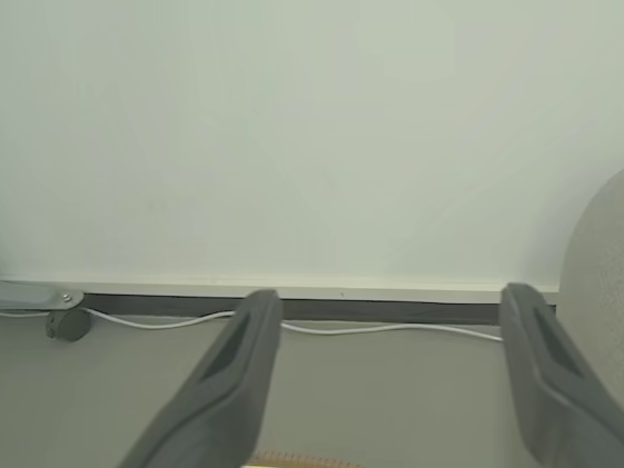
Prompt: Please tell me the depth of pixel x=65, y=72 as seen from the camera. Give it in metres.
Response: 0.765 meters.

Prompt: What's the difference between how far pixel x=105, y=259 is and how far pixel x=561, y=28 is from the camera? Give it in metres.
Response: 0.414 meters.

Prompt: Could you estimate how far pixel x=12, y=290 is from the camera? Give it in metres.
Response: 1.011 meters.

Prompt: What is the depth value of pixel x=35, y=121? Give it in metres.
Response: 0.830 meters.

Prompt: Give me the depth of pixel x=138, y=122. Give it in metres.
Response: 0.780 meters.

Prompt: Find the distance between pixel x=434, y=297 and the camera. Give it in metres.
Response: 0.804 meters.

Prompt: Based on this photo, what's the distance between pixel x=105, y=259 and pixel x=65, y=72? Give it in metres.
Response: 0.328 meters.

